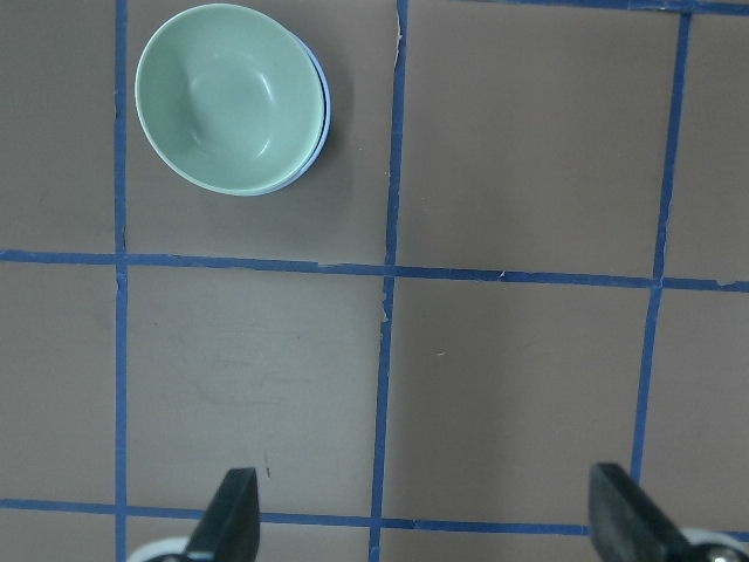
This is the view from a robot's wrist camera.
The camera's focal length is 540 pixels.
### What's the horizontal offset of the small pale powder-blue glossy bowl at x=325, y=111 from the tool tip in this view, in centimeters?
left 5.6

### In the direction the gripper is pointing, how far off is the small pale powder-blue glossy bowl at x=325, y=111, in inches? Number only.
11.5

